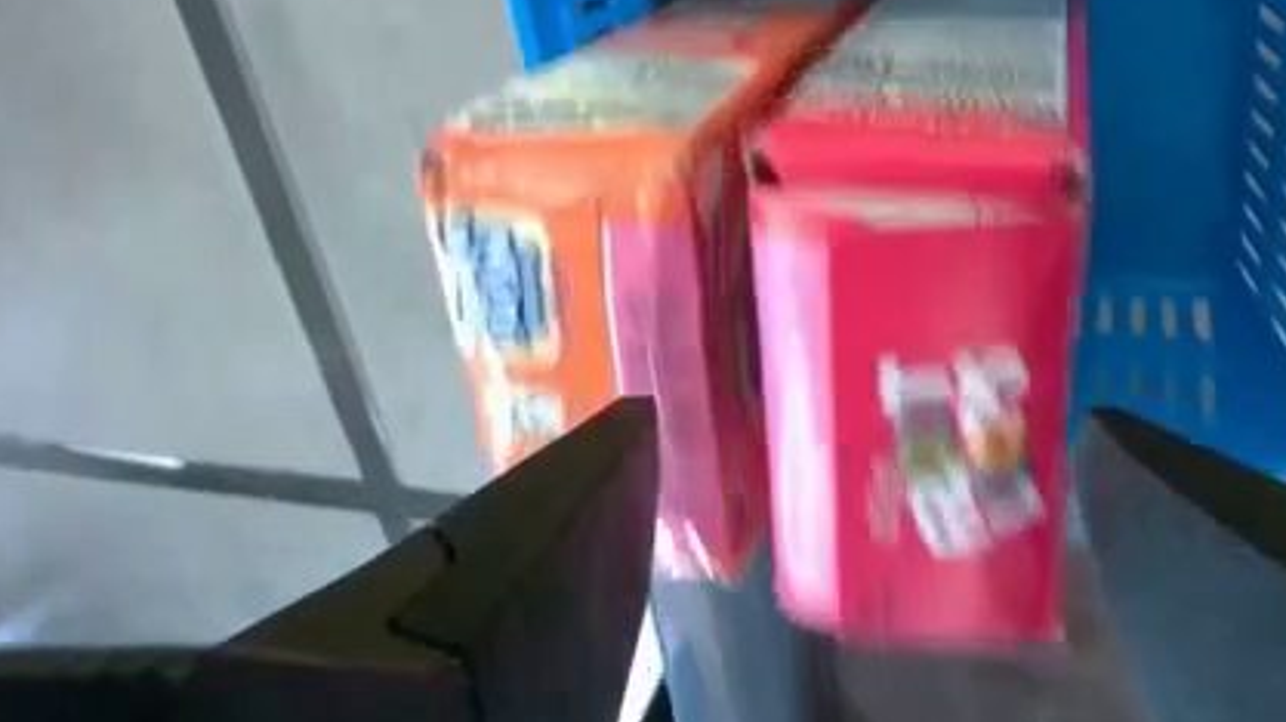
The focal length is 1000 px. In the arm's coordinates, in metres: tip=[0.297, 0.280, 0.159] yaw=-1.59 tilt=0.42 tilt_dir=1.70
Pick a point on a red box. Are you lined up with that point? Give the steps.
Red box: pixel (923, 371)
Going straight down, the gripper lands at: (903, 394)
Error right in the picture ~ 0.002 m
Error up in the picture ~ 0.002 m
Picture right, in the arm's axes = (cos(yaw), sin(yaw)) = (cos(-1.59), sin(-1.59)) = (-0.019, -1.000)
Picture up, in the arm's axes = (-sin(yaw), cos(yaw)) = (1.000, -0.019)
Move = error right * picture right + error up * picture up = 0.002 * (-0.019, -1.000) + 0.002 * (1.000, -0.019) = (0.002, -0.002) m
Goal = tip + move = (0.297, 0.280) + (0.002, -0.002) = (0.299, 0.278) m
Distance to move = sqrt(0.002**2 + (-0.002)**2) = 0.003 m
Lined up (within 0.02 m)? 0.003 < 0.02, so yes
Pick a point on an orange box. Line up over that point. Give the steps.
Orange box: pixel (556, 322)
Going straight down, the gripper lands at: (903, 394)
Error right in the picture ~ -0.048 m
Error up in the picture ~ 0.001 m
Picture right, in the arm's axes = (cos(yaw), sin(yaw)) = (cos(-1.59), sin(-1.59)) = (-0.019, -1.000)
Picture up, in the arm's axes = (-sin(yaw), cos(yaw)) = (1.000, -0.019)
Move = error right * picture right + error up * picture up = -0.048 * (-0.019, -1.000) + 0.001 * (1.000, -0.019) = (0.002, 0.048) m
Goal = tip + move = (0.297, 0.280) + (0.002, 0.048) = (0.299, 0.328) m
Distance to move = sqrt(0.002**2 + 0.048**2) = 0.048 m
Lined up before the move (within 0.02 m)? 0.048 >= 0.02, so no
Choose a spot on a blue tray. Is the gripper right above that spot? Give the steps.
Blue tray: pixel (1265, 72)
Going straight down, the gripper lands at: (903, 394)
Error right in the picture ~ 0.037 m
Error up in the picture ~ 0.019 m
Picture right, in the arm's axes = (cos(yaw), sin(yaw)) = (cos(-1.59), sin(-1.59)) = (-0.019, -1.000)
Picture up, in the arm's axes = (-sin(yaw), cos(yaw)) = (1.000, -0.019)
Move = error right * picture right + error up * picture up = 0.037 * (-0.019, -1.000) + 0.019 * (1.000, -0.019) = (0.018, -0.037) m
Goal = tip + move = (0.297, 0.280) + (0.018, -0.037) = (0.315, 0.243) m
Distance to move = sqrt(0.018**2 + (-0.037)**2) = 0.041 m
Lined up (within 0.02 m)? 0.041 >= 0.02, so no
